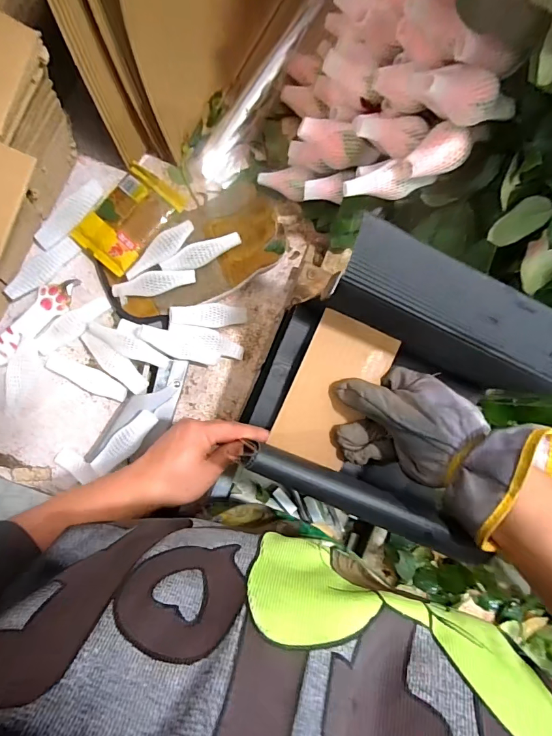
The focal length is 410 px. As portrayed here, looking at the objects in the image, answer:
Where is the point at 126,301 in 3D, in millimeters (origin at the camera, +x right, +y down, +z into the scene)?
(-169, -70, 451)

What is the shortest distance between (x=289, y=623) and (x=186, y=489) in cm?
20.6

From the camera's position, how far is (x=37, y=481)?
43.5cm

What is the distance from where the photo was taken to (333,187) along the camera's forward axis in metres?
0.46

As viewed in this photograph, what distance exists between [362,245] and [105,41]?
0.26 m

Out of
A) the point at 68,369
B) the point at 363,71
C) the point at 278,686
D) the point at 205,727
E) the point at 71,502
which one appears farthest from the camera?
the point at 68,369

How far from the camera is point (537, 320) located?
35.3 cm

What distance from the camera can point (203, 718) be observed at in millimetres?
118

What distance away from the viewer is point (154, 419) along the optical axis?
0.43 m

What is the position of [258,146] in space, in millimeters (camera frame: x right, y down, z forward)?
(-25, -252, 504)

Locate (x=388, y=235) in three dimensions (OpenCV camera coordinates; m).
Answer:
(0.082, -0.095, 0.326)

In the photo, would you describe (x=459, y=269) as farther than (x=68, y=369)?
No

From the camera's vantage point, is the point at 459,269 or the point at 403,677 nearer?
the point at 403,677

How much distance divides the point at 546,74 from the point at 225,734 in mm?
400

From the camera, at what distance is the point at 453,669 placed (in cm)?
16.4

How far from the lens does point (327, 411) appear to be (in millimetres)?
396

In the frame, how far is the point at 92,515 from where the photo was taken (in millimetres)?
300

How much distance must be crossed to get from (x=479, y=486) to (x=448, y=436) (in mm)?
43

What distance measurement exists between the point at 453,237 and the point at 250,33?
1.062 ft

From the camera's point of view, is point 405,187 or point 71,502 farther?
point 405,187

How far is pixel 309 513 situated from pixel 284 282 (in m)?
0.28

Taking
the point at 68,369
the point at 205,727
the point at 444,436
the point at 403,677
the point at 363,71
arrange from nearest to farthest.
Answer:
the point at 205,727 < the point at 403,677 < the point at 444,436 < the point at 363,71 < the point at 68,369

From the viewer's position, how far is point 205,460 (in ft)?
1.17
